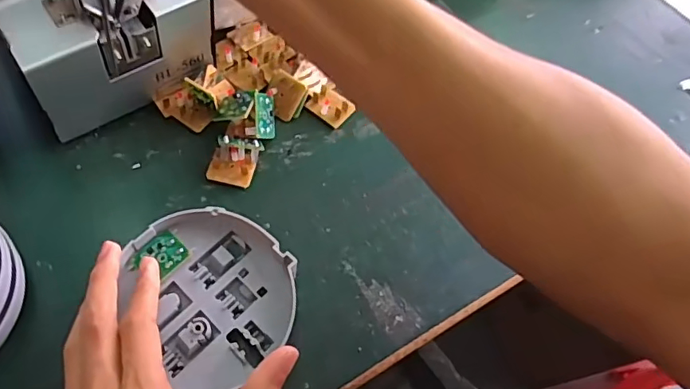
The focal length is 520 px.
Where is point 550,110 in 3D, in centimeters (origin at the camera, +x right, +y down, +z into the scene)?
(7.4, -3.1, 21.2)

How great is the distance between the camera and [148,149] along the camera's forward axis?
0.346 m

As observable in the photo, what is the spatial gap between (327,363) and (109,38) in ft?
0.756

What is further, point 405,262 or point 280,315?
point 405,262

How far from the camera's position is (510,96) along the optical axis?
0.686 feet

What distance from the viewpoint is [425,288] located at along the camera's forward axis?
33.4 centimetres

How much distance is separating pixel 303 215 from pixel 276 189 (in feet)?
0.085

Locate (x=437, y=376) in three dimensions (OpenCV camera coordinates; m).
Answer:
(0.087, 0.181, 0.544)

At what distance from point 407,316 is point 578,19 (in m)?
0.300

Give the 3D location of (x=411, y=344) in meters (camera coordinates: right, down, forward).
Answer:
(0.036, 0.088, 0.316)

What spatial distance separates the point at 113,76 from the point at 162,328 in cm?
16.0

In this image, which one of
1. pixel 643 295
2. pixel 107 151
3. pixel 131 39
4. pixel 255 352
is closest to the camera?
pixel 643 295

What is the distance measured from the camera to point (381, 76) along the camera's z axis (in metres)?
0.208

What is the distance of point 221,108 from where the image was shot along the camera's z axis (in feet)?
1.153

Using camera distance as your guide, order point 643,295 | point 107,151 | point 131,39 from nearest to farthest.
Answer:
point 643,295 → point 131,39 → point 107,151

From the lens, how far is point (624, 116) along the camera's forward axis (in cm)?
22.1

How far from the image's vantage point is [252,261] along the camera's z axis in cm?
30.6

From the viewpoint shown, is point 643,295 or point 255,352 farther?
point 255,352

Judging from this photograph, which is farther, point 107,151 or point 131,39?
point 107,151

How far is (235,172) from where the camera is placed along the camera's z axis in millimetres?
343

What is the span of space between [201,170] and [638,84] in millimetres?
343

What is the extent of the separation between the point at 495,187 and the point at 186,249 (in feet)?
0.572

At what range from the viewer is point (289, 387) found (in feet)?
0.951
